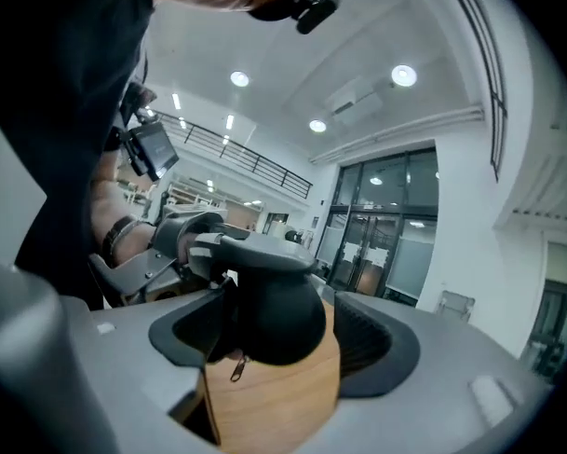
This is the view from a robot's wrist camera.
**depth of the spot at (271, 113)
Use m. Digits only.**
3.69

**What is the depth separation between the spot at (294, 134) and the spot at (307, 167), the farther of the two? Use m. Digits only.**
0.83

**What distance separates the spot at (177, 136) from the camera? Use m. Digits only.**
3.35

